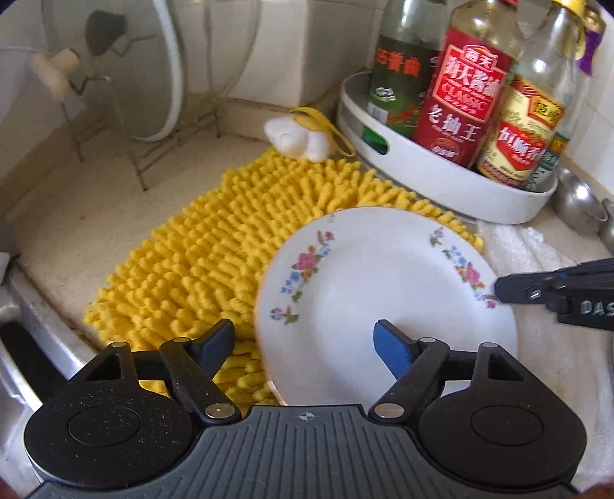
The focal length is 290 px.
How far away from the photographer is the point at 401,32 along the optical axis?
17.0 cm

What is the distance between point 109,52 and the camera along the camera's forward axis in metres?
0.169

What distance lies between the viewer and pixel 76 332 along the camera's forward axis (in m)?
0.144

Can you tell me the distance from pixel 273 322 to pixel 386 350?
0.189 feet

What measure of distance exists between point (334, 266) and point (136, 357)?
0.118 meters

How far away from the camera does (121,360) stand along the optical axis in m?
0.076

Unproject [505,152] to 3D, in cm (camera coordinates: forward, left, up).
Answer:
(18.5, -16.8, 8.9)

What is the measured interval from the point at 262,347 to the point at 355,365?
49 millimetres

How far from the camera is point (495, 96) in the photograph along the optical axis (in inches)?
5.87

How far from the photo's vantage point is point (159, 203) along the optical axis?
0.228 metres

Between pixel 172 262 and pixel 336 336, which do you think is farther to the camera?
pixel 172 262

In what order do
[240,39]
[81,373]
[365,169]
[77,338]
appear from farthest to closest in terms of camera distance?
[365,169] > [240,39] > [77,338] > [81,373]

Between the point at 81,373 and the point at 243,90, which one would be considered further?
the point at 243,90

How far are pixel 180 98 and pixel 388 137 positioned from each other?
0.174 meters

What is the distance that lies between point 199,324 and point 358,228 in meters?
0.113

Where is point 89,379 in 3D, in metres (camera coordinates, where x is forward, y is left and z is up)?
(0.065, 0.068, -0.038)

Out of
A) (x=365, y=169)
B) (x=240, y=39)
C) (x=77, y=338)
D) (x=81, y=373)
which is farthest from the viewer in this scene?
(x=365, y=169)

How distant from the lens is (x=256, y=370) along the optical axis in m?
0.133

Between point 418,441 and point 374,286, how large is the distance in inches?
4.68

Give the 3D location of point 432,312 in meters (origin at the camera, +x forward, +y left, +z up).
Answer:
(0.158, -0.076, -0.032)

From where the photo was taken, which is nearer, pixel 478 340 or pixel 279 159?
pixel 478 340

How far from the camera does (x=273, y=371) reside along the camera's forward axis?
4.97 inches

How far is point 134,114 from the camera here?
0.232 meters
